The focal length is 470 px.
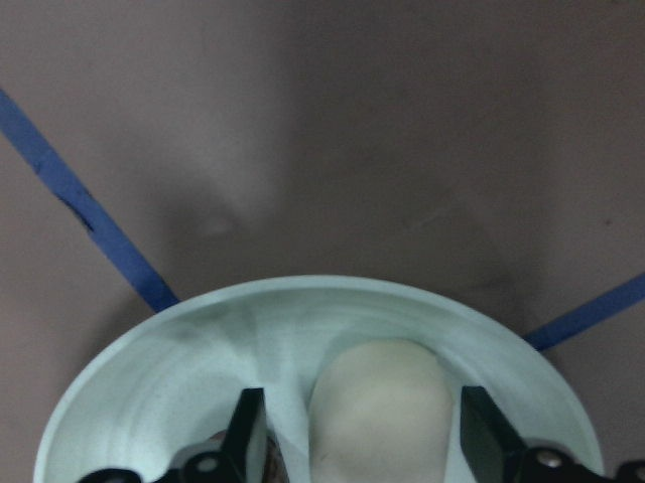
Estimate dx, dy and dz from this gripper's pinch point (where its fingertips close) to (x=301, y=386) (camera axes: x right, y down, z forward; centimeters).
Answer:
(-2.1, -0.5, 0.9)

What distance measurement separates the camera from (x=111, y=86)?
139mm

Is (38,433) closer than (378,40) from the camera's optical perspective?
No

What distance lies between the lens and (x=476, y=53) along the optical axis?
0.448 ft

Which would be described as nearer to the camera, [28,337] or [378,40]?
[378,40]

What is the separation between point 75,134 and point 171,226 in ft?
0.13

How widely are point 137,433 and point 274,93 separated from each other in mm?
132

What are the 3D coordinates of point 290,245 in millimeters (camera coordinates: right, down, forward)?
(-12, 1, 155)

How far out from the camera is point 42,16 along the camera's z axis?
0.434 ft

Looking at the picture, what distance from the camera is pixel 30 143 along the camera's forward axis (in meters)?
0.14

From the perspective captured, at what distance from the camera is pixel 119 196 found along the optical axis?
0.15 m

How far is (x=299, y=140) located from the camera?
144 mm

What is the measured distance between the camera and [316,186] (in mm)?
149

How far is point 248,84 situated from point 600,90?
106 mm

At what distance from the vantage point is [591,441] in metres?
0.17

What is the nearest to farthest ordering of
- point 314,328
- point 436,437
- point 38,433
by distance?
point 436,437, point 314,328, point 38,433

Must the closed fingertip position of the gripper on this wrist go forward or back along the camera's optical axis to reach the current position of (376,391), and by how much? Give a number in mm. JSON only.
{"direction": "back", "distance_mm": 25}

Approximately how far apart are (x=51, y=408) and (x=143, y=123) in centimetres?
11.6

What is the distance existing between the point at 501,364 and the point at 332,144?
9.3 centimetres

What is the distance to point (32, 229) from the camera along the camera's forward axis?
15.3 cm

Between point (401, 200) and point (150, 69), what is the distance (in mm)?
86

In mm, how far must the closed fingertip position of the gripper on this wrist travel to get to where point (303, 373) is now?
24

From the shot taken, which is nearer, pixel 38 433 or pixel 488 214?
pixel 488 214

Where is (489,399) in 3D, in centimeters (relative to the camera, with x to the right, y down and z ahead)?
(4.9, 4.8, 14.0)

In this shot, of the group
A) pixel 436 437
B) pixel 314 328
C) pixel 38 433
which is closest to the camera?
pixel 436 437

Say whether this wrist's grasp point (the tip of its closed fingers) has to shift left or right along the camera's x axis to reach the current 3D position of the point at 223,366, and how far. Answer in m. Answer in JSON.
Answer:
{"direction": "left", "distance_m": 0.049}

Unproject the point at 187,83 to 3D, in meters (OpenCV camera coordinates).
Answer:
(-0.041, -0.047, 0.139)
